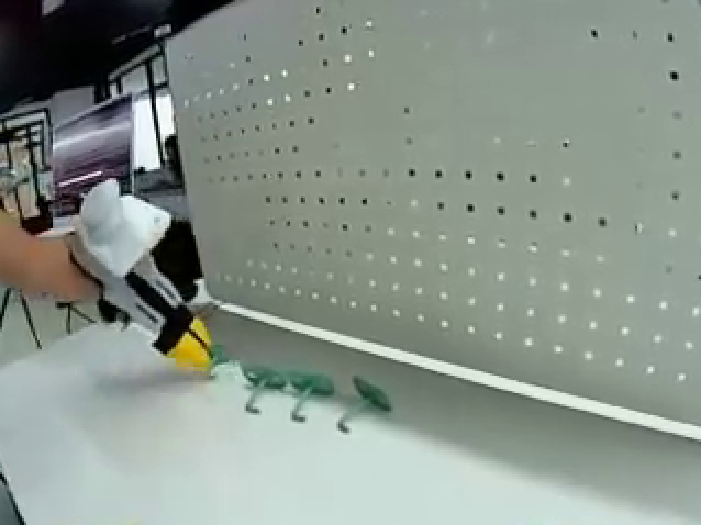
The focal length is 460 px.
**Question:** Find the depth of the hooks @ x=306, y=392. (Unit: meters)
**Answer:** approx. 0.40 meters

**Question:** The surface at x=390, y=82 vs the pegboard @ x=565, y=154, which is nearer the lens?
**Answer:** the pegboard @ x=565, y=154

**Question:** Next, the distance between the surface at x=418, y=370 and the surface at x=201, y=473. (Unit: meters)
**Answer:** approx. 0.22 meters

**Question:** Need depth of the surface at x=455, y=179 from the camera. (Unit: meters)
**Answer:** approx. 0.35 meters

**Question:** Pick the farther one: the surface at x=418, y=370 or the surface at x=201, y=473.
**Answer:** the surface at x=418, y=370

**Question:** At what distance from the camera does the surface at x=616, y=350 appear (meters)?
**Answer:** approx. 0.30 meters

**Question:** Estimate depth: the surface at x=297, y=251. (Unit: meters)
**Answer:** approx. 0.49 meters

